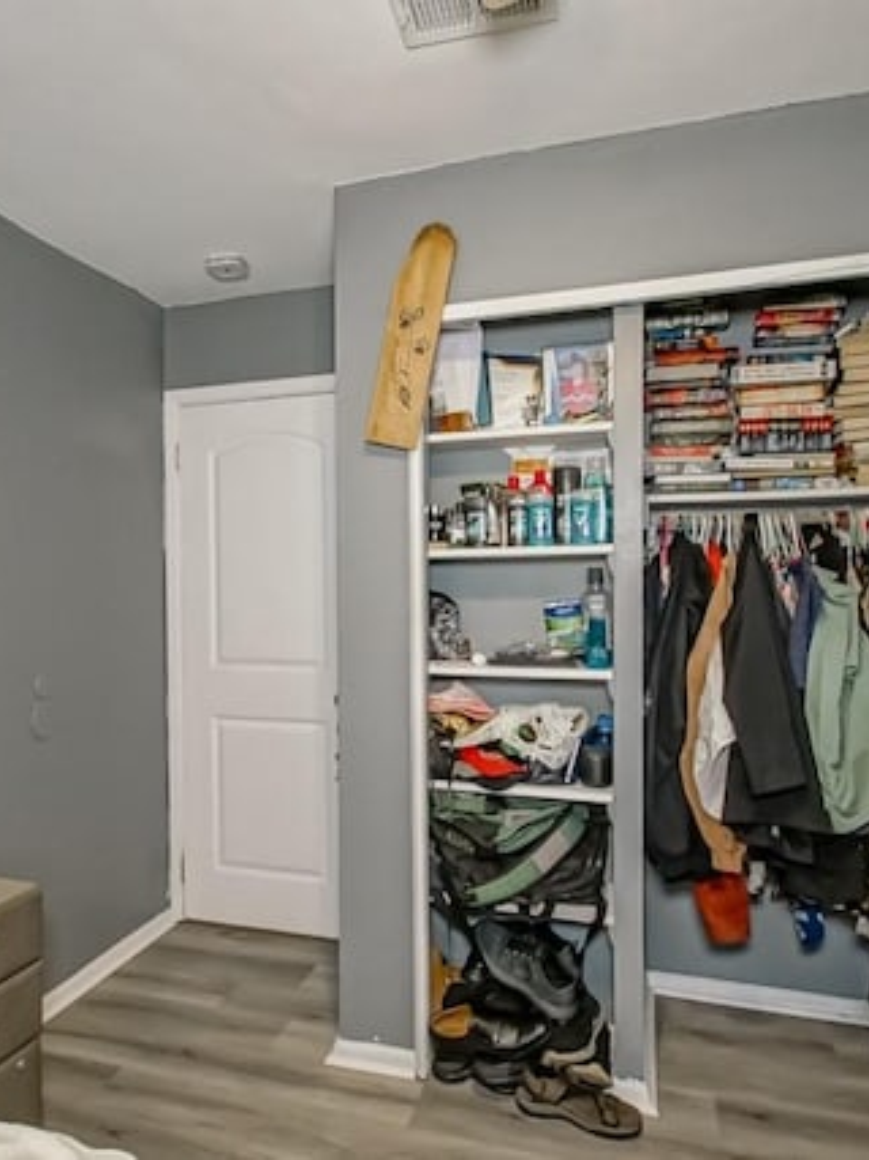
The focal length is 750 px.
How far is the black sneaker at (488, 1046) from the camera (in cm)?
216.2
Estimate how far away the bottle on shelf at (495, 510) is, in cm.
227.9
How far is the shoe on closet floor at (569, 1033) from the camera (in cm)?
212.5
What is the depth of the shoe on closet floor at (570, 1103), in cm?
200.6
